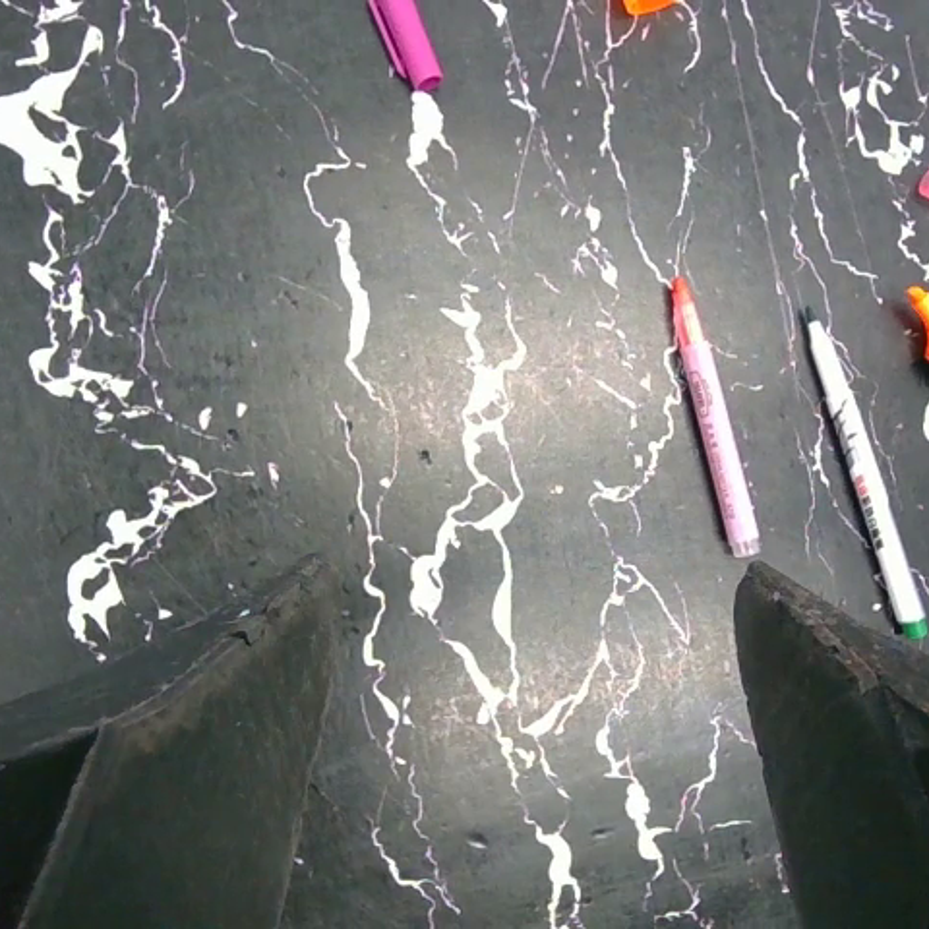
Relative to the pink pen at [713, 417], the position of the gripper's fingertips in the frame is lower.
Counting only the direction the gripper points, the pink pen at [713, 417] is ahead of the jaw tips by 0.130 m.
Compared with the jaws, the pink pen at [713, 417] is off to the right.
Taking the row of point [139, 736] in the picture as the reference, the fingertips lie above it.
